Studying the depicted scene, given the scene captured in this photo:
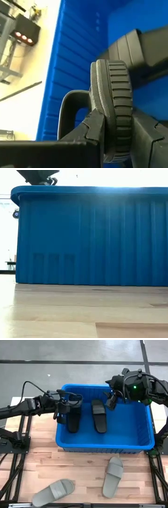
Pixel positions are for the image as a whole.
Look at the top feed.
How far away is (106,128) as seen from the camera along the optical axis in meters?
0.08

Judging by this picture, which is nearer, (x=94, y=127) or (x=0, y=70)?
(x=94, y=127)

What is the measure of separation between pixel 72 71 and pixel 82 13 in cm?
20.1

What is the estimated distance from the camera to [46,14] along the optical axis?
353.3cm

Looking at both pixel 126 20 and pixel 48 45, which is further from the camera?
pixel 48 45

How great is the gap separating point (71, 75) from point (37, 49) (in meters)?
3.06

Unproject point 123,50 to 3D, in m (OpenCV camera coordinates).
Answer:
(0.082, -0.070, 0.305)

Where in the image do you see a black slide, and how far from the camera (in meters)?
(112, 105), 0.087 meters

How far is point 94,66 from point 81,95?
0.04 metres

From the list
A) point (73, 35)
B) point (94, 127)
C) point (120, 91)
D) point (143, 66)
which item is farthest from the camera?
point (73, 35)

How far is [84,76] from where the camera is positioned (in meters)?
0.37

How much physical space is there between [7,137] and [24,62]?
153.6 centimetres

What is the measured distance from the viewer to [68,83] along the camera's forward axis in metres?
0.33

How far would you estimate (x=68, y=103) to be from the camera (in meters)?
0.14

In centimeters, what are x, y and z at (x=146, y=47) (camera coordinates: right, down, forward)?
(13.1, -7.5, 30.1)

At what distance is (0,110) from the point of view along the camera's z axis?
337.5cm

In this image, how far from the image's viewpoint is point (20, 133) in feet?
8.22

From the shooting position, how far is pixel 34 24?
3468 millimetres
